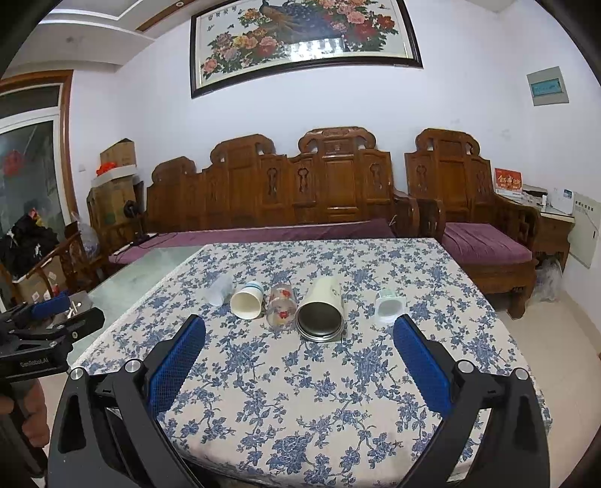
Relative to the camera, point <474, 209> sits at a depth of 1262 millimeters.
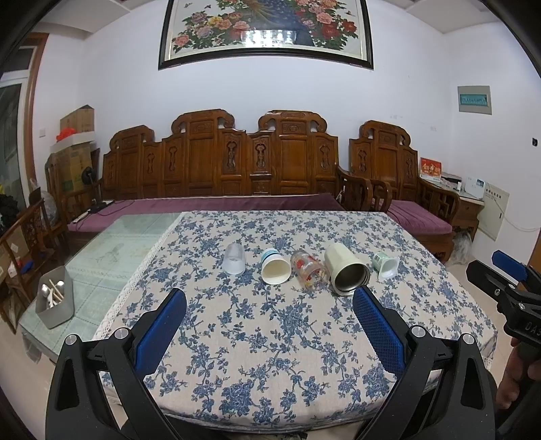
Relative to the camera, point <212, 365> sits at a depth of 294 millimeters.
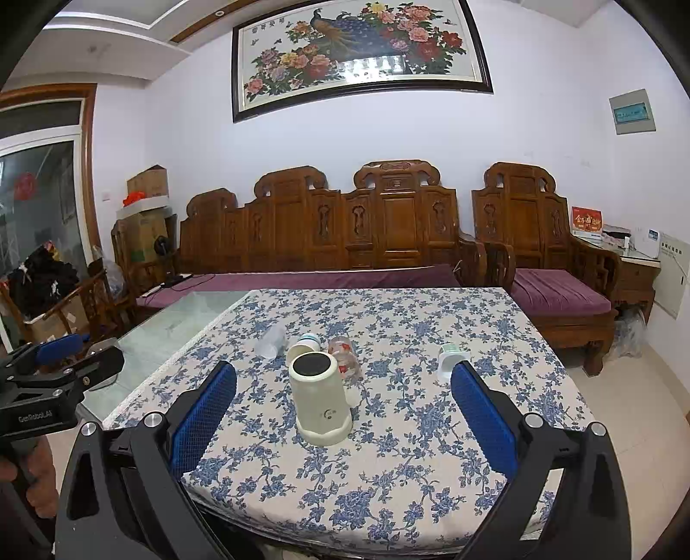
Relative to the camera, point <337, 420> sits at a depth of 361 millimeters.
